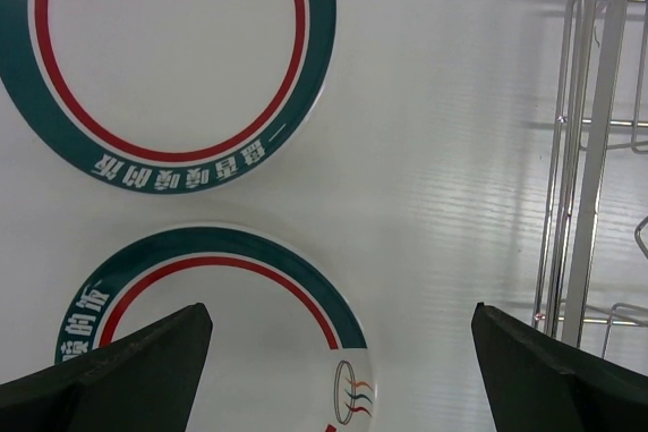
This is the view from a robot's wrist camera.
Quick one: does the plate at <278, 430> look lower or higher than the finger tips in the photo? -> lower
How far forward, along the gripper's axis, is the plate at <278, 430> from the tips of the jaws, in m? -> about 0.018 meters
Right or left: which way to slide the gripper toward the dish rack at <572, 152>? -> right
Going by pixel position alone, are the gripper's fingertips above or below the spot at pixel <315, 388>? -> above
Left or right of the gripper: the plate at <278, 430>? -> left
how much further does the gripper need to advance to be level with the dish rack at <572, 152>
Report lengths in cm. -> about 12.9 centimeters
